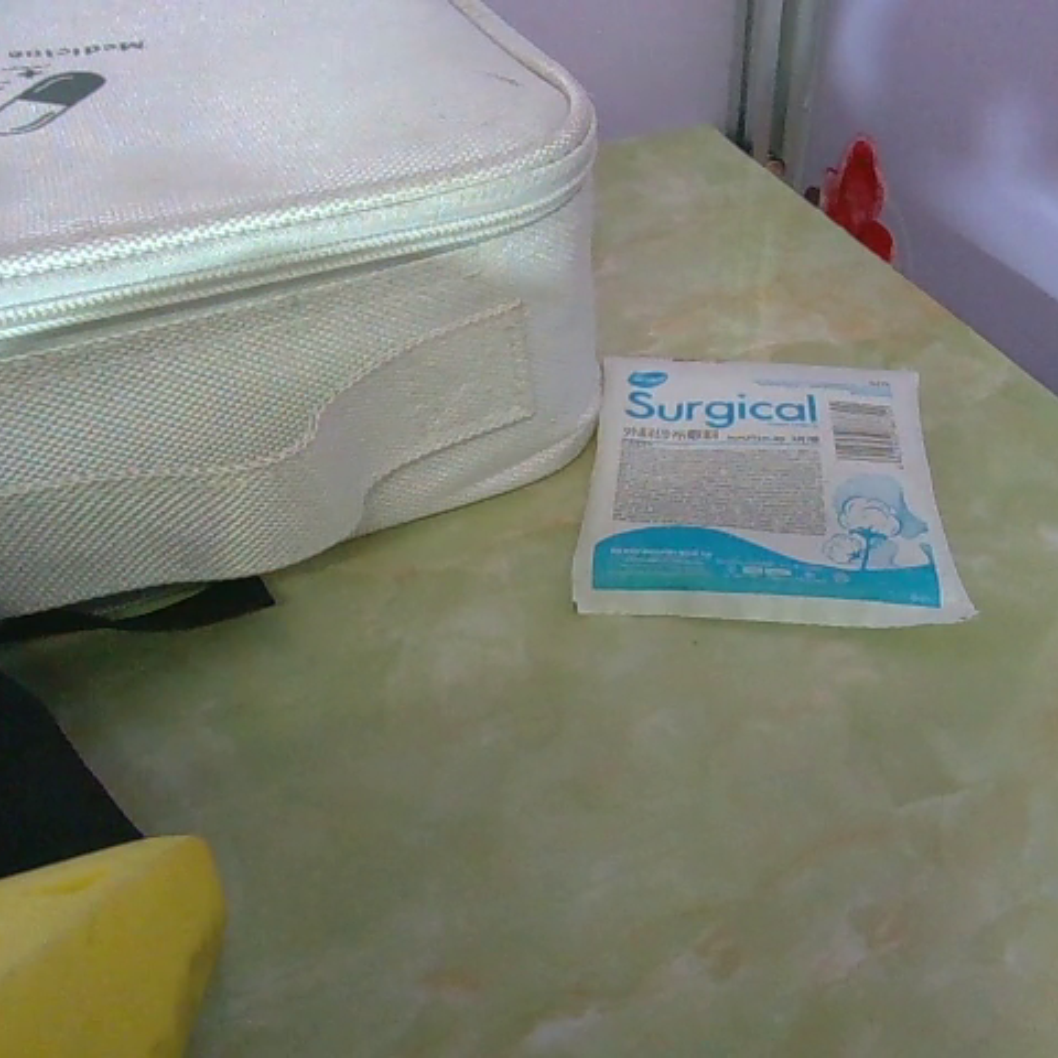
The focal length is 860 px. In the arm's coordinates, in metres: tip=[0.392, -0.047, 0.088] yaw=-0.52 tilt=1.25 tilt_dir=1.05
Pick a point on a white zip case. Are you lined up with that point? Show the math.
White zip case: pixel (223, 287)
Going straight down, the gripper lands: below the picture
Offset right in the picture: about -0.083 m
Offset up in the picture: about 0.119 m
Picture right, in the arm's axes = (cos(yaw), sin(yaw)) = (cos(-0.52), sin(-0.52)) = (0.868, -0.497)
Picture up, in the arm's axes = (-sin(yaw), cos(yaw)) = (0.497, 0.868)
Move = offset right * picture right + offset up * picture up = -0.083 * (0.868, -0.497) + 0.119 * (0.497, 0.868) = (-0.013, 0.145) m
New position = tip + move = (0.392, -0.047) + (-0.013, 0.145) = (0.379, 0.098) m
Length of the move = sqrt((-0.013)^2 + 0.145^2) = 0.146 m
Lined up (within 0.02 m)? 0.146 >= 0.02, so no
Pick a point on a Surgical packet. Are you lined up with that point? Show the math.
Surgical packet: pixel (765, 488)
Going straight down, the gripper lands: below the picture
Offset right in the picture: about 0.035 m
Offset up in the picture: about 0.135 m
Picture right, in the arm's axes = (cos(yaw), sin(yaw)) = (cos(-0.52), sin(-0.52)) = (0.868, -0.497)
Picture up, in the arm's axes = (-sin(yaw), cos(yaw)) = (0.497, 0.868)
Move = offset right * picture right + offset up * picture up = 0.035 * (0.868, -0.497) + 0.135 * (0.497, 0.868) = (0.097, 0.100) m
New position = tip + move = (0.392, -0.047) + (0.097, 0.100) = (0.489, 0.053) m
Length of the move = sqrt(0.097^2 + 0.100^2) = 0.139 m
Lined up (within 0.02 m)? 0.139 >= 0.02, so no
